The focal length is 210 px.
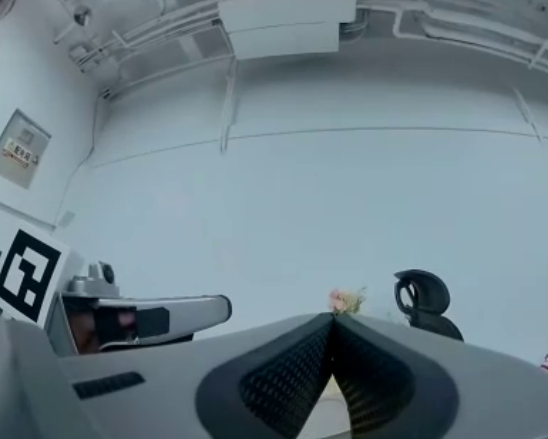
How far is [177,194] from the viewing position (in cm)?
152.0

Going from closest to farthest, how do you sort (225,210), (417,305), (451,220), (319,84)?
(417,305) < (451,220) < (225,210) < (319,84)

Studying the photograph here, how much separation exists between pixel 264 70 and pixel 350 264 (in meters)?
1.84

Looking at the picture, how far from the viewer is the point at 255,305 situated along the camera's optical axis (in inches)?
44.81

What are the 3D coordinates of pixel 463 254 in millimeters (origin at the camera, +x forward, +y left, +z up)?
(875, -1023, -214)

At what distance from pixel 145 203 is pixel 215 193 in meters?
0.60

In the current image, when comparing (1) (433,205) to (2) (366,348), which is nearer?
(2) (366,348)

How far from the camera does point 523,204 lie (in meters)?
0.80

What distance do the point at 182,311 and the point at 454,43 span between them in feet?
6.86

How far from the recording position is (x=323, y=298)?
41.24 inches

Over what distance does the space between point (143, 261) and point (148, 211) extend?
1.150ft

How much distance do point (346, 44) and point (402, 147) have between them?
1.30 meters

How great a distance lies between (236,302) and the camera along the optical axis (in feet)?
3.84

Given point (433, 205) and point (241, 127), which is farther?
point (241, 127)

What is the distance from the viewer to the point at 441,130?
112.9cm

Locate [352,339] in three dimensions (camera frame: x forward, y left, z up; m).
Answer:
(0.088, -0.033, -0.057)

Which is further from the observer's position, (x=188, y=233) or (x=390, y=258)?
(x=188, y=233)

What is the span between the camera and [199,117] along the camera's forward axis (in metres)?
1.72

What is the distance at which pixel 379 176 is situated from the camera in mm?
1162

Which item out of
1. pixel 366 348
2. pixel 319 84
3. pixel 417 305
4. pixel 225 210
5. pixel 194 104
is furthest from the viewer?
pixel 194 104

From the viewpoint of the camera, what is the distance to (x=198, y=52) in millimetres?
1857

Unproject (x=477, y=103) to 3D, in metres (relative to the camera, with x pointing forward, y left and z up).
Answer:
(1.102, -1.618, 0.991)

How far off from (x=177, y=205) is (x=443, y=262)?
169.4 cm
